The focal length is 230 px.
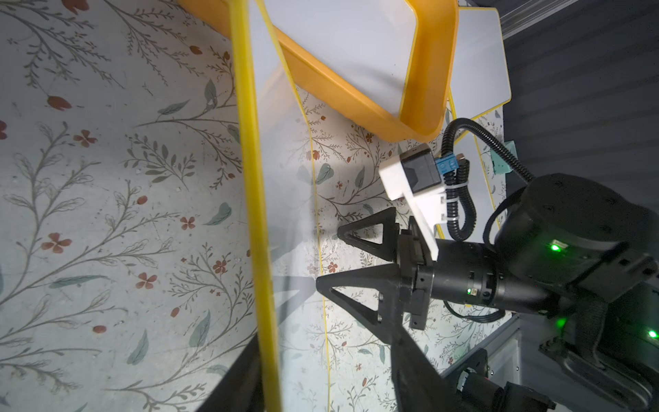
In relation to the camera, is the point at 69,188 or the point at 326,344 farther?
the point at 326,344

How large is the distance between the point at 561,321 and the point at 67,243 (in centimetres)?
38.0

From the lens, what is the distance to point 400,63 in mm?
353

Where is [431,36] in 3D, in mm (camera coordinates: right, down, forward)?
(161, -248, 363)

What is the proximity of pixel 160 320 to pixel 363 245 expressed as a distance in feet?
0.72

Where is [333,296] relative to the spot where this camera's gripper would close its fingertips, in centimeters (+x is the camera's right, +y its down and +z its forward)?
(0.4, 2.9, 12.0)

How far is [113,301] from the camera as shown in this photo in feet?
0.61

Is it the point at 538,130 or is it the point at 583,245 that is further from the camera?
the point at 538,130

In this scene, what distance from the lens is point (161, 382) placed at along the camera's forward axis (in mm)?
202

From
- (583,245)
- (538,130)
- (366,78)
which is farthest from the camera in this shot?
(538,130)

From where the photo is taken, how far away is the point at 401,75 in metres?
0.35

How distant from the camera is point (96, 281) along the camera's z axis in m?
0.18

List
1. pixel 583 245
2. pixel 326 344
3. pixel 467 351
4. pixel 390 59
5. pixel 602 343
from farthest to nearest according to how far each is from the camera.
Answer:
pixel 467 351 → pixel 390 59 → pixel 326 344 → pixel 602 343 → pixel 583 245

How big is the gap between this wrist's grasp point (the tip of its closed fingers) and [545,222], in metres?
0.15

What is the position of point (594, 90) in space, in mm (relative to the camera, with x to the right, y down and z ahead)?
(573, -233, 497)

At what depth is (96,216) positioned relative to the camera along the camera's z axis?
181 millimetres

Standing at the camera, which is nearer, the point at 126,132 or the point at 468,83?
the point at 126,132

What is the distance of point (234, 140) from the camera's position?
0.24m

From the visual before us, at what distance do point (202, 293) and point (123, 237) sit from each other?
0.257 feet

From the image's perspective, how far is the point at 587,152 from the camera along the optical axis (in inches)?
20.15

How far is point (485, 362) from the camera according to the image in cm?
51.5

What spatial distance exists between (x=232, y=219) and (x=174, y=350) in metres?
0.12

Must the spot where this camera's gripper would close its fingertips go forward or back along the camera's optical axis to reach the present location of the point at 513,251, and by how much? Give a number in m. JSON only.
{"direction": "forward", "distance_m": 0.076}

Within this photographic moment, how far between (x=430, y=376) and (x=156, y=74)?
274mm

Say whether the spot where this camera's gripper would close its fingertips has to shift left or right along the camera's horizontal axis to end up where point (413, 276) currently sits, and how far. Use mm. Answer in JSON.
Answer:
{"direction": "right", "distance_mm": 66}

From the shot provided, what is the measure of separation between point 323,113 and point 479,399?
52.8 cm

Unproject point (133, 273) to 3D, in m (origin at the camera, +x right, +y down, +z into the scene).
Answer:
(-0.163, 0.053, 0.193)
